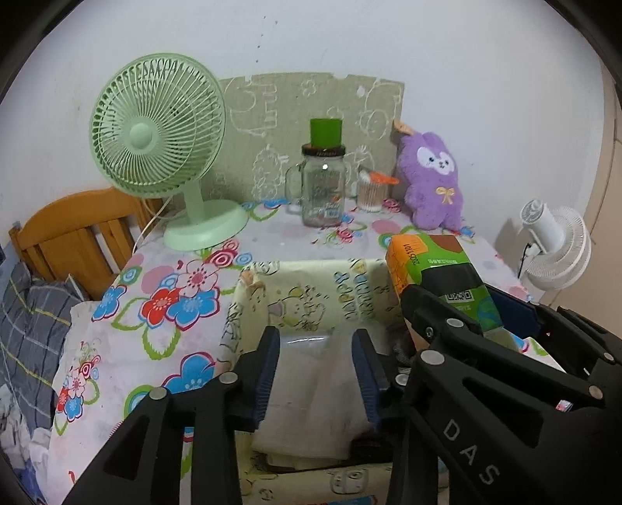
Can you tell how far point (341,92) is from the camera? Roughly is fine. 38 cm
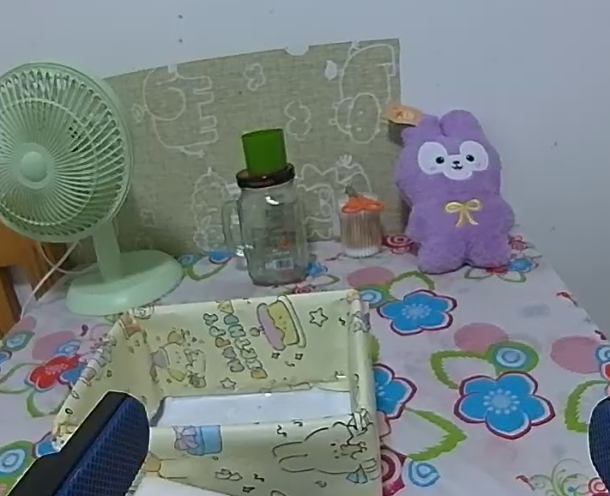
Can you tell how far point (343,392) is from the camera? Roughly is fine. 42 cm
